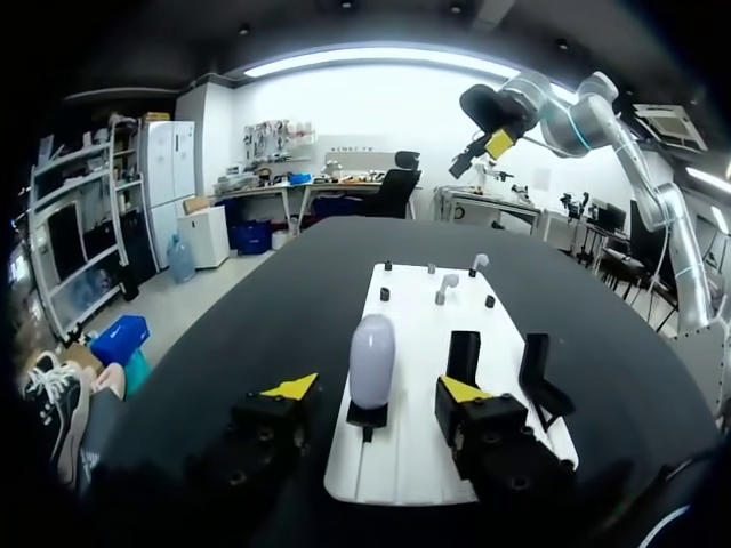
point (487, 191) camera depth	2.43 metres
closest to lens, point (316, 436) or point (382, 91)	Point (316, 436)
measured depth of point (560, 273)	0.39 metres
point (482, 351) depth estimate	0.19 metres
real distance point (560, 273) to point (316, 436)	0.50 metres
